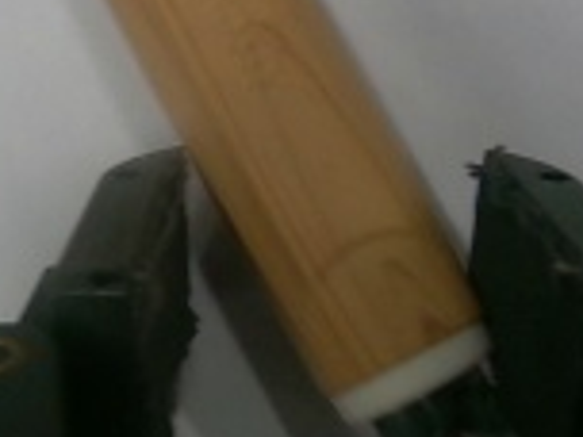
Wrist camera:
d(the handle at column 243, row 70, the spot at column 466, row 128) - 3.8 cm
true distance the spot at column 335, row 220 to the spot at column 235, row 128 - 1.5 cm
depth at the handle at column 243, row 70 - 9.5 cm
